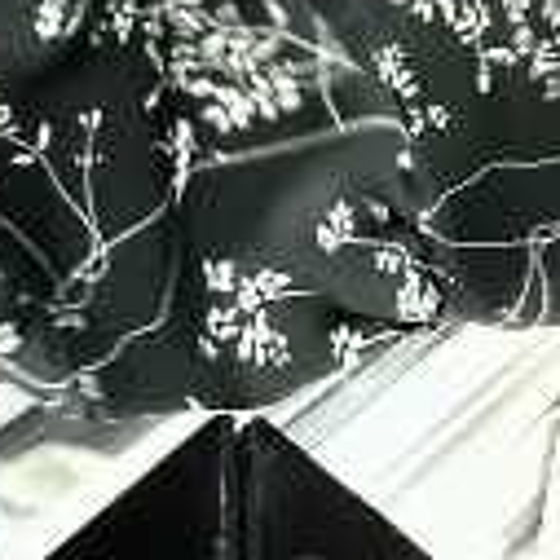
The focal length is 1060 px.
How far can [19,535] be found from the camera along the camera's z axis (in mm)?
288

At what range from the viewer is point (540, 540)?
0.452 m

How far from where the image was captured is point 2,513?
0.284 metres

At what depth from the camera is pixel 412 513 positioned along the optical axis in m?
0.394

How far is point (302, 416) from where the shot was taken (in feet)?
1.025
